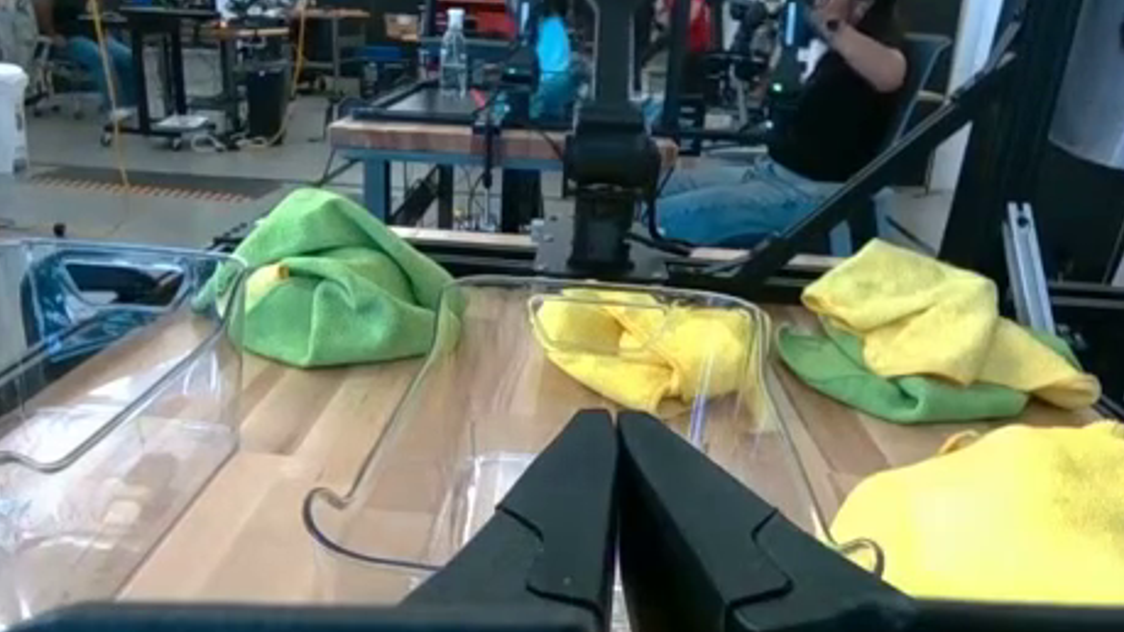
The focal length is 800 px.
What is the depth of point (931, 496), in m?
0.349
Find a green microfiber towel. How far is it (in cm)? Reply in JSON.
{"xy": [339, 297], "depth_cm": 56.6}
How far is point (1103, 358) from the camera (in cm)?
74.5
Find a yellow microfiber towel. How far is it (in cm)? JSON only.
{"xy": [1046, 515], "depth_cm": 30.5}
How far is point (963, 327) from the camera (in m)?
0.586
